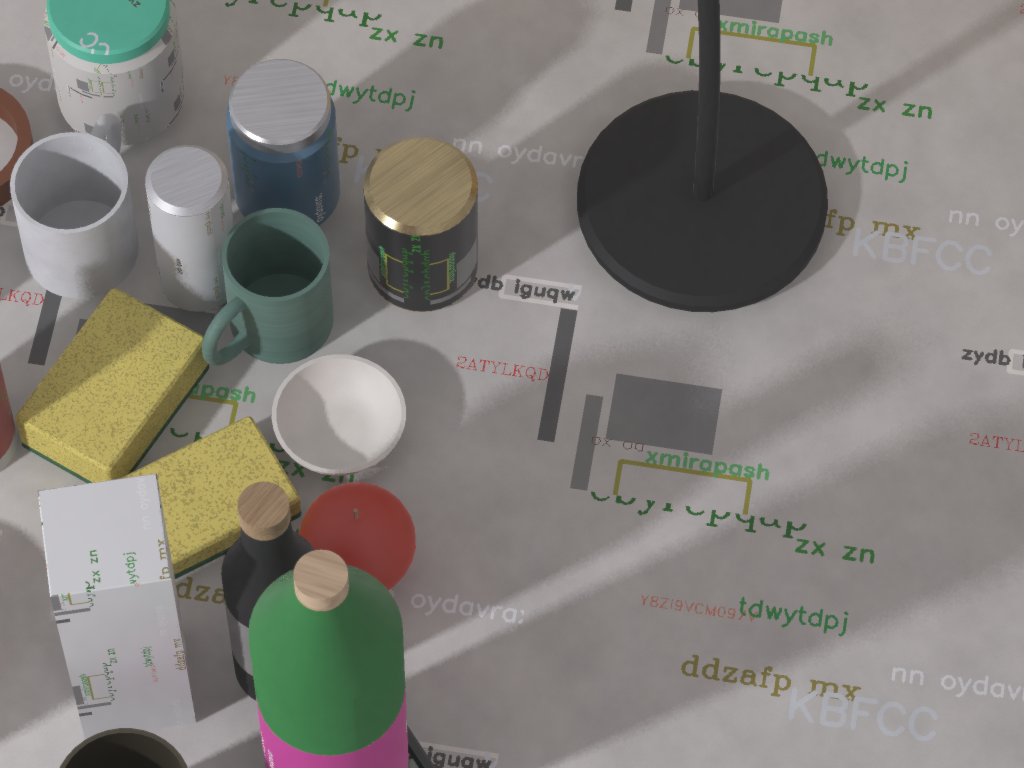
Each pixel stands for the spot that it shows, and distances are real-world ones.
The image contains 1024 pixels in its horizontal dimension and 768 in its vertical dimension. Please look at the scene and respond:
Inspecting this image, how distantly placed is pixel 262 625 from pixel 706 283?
0.50 metres

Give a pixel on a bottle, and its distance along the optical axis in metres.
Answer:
[329, 668], 2.055 metres

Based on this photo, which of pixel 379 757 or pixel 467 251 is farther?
pixel 467 251

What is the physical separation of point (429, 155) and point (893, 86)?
35.9 cm

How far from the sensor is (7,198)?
2.49 meters

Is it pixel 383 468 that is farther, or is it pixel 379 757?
pixel 383 468

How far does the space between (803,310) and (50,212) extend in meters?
0.51

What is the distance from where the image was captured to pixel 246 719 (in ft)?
7.59

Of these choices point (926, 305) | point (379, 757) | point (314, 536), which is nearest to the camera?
point (379, 757)

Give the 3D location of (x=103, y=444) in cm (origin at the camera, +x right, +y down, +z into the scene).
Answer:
(-26.2, 3.9, 235.9)

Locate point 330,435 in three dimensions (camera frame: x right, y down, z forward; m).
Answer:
(-0.119, 0.034, 2.404)

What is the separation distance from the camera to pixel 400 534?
7.587 ft

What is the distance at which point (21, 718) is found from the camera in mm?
2314

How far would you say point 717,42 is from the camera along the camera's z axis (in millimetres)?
2319

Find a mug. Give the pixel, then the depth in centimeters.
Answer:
(273, 289), 245.5 centimeters

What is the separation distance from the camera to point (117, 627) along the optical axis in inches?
85.37

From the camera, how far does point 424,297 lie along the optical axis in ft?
7.97

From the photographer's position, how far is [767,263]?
2.45 metres

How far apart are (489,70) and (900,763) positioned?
57.4 cm
